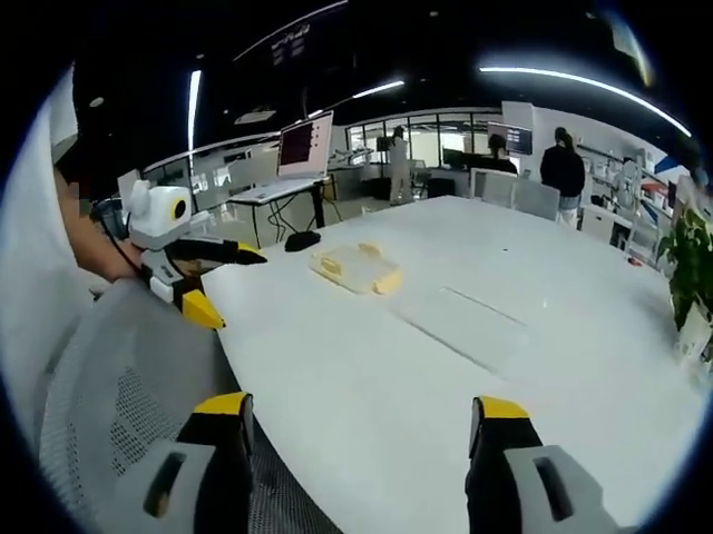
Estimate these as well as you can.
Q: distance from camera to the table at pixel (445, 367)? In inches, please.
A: 9.3
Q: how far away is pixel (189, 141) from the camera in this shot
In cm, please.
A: 355.7
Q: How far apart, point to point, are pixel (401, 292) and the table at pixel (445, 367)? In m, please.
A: 0.163
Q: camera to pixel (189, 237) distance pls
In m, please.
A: 0.247
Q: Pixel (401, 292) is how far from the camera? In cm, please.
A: 37.5
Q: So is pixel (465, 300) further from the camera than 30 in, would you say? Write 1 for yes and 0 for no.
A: 0
